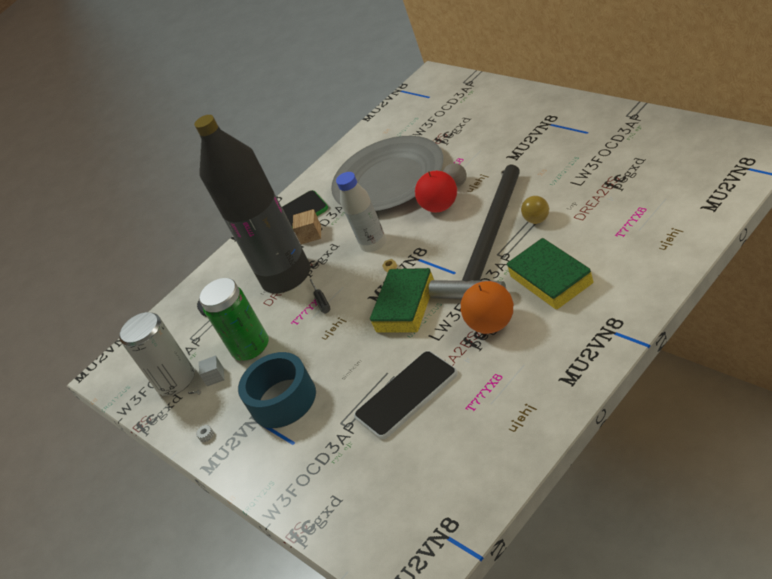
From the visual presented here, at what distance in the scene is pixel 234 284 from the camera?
1.426m

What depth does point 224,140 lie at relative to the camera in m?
1.419

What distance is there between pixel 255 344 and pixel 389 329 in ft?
0.675

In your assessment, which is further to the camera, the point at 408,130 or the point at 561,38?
the point at 408,130

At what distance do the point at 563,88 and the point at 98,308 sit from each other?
5.449ft

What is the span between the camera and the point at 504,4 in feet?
5.566

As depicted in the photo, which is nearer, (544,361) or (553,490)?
(544,361)

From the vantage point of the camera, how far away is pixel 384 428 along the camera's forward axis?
1295 millimetres

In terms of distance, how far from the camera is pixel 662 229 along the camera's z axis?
1407 millimetres

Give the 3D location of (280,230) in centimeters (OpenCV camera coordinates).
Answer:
(-16.3, -9.1, 151.4)

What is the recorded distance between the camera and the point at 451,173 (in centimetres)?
160.3

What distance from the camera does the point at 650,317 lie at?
1.297 metres

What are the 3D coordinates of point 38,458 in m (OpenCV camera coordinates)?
(-0.876, 0.427, 2.480)

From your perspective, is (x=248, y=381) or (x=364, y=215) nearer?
(x=248, y=381)

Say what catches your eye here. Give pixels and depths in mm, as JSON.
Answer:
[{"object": "plate", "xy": [391, 169], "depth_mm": 1720}, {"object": "jar", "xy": [234, 319], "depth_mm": 1426}]

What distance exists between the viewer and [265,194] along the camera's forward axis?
1475 mm

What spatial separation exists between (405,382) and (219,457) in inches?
11.01

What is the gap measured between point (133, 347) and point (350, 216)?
38.6cm
